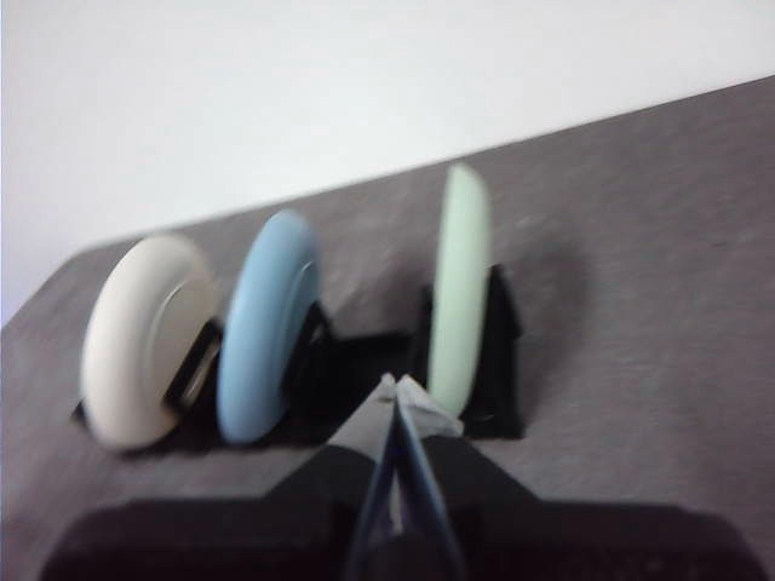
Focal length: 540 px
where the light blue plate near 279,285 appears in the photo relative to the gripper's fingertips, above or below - Above.
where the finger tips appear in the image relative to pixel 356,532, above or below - Above.
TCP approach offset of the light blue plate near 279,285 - 10 in.
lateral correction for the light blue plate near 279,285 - Left.
